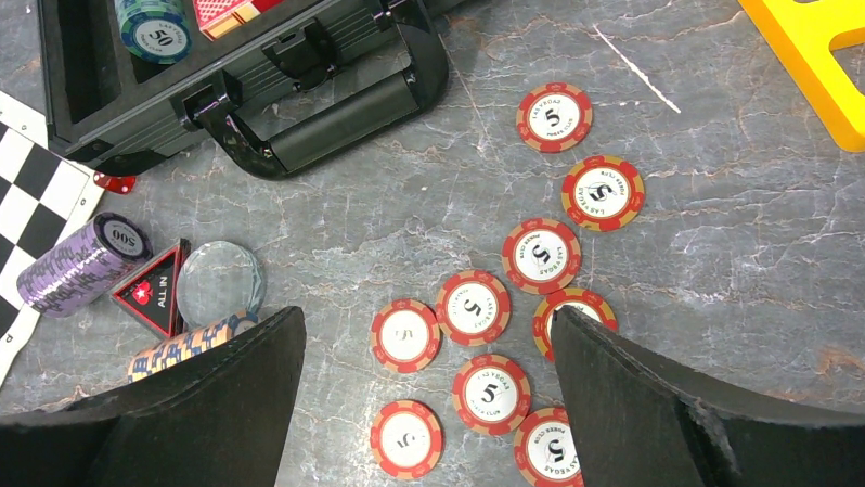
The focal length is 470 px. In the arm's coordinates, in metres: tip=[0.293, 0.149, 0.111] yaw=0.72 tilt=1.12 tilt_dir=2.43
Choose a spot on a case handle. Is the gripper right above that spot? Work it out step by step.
Case handle: pixel (404, 94)
Going straight down, the gripper lands at: (482, 332)
Gap right in the image ≈ -0.035 m
Gap up in the image ≈ 0.129 m
Image right, in the arm's axes = (cos(yaw), sin(yaw)) = (cos(0.72), sin(0.72)) = (0.752, 0.659)
Image up, in the arm's axes = (-sin(yaw), cos(yaw)) = (-0.659, 0.752)
Move = gap right × image right + gap up × image up = -0.035 × (0.752, 0.659) + 0.129 × (-0.659, 0.752) = (-0.111, 0.074) m
New position = tip + move = (0.293, 0.149) + (-0.111, 0.074) = (0.182, 0.223) m
Distance to move = √((-0.111)² + 0.074²) = 0.133 m
Lined up (within 0.02 m)? 0.133 ≥ 0.02, so no
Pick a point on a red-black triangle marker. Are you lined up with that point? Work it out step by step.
Red-black triangle marker: pixel (145, 292)
Going straight down, the gripper lands at: (482, 332)
Gap right in the image ≈ -0.221 m
Gap up in the image ≈ 0.030 m
Image right, in the arm's axes = (cos(yaw), sin(yaw)) = (cos(0.72), sin(0.72)) = (0.752, 0.659)
Image up, in the arm's axes = (-sin(yaw), cos(yaw)) = (-0.659, 0.752)
Move = gap right × image right + gap up × image up = -0.221 × (0.752, 0.659) + 0.030 × (-0.659, 0.752) = (-0.186, -0.123) m
New position = tip + move = (0.293, 0.149) + (-0.186, -0.123) = (0.107, 0.026) m
Distance to move = √((-0.186)² + (-0.123)²) = 0.223 m
Lined up (within 0.02 m)? 0.223 ≥ 0.02, so no
